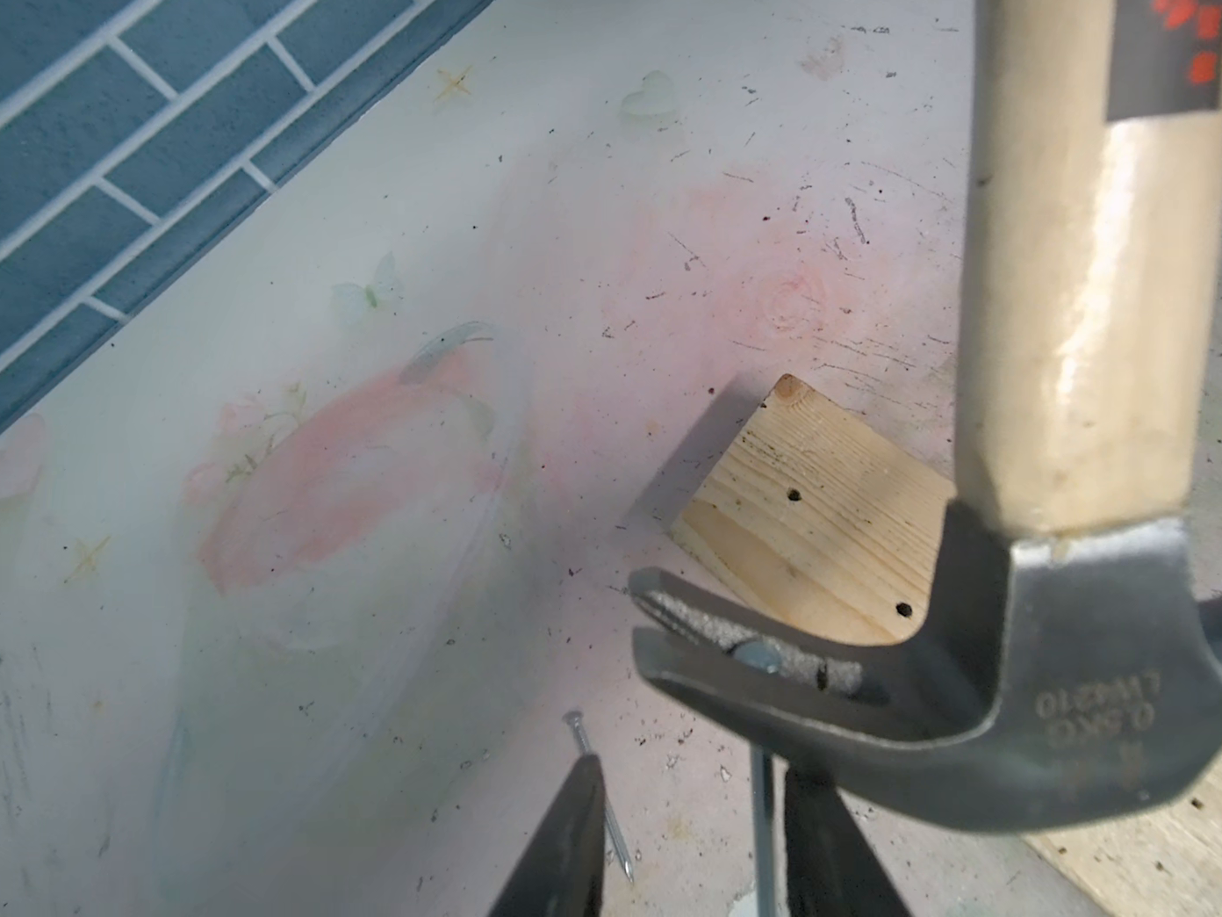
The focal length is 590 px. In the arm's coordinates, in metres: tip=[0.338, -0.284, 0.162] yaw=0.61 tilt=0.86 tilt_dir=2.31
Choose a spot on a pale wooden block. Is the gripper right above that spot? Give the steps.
Pale wooden block: pixel (822, 559)
Spot straight below the gripper: (751, 714)
Error right in the picture ≈ 0.029 m
Error up in the picture ≈ 0.048 m
Picture right, in the arm's axes = (cos(yaw), sin(yaw)) = (cos(0.61), sin(0.61)) = (0.820, 0.573)
Picture up, in the arm's axes = (-sin(yaw), cos(yaw)) = (-0.573, 0.820)
Move = error right × picture right + error up × picture up = 0.029 × (0.820, 0.573) + 0.048 × (-0.573, 0.820) = (-0.004, 0.056) m
Goal = tip + move = (0.338, -0.284) + (-0.004, 0.056) = (0.334, -0.228) m
Distance to move = √((-0.004)² + 0.056²) = 0.056 m
Lined up (within 0.02 m)? 0.056 ≥ 0.02, so no
